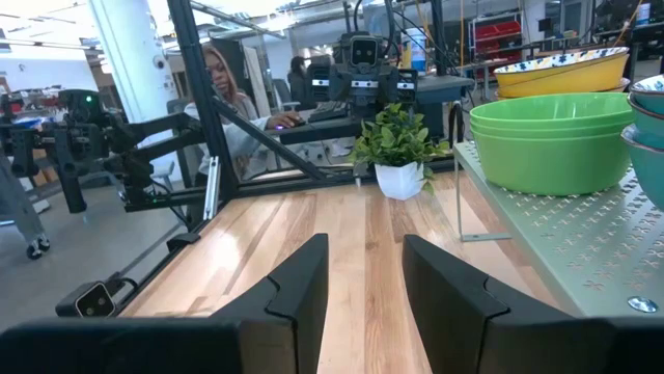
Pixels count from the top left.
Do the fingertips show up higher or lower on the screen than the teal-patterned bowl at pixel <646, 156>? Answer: lower
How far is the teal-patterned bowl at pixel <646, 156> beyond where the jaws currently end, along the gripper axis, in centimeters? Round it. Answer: around 6 cm
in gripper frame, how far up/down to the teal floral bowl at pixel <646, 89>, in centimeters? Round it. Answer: up 4 cm
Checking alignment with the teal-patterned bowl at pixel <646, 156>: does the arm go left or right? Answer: right
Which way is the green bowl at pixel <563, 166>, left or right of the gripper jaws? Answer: right
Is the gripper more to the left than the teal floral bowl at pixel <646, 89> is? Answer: yep
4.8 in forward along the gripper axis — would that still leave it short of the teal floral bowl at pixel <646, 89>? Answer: nope
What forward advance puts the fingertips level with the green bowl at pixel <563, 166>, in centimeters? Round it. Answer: around 12 cm
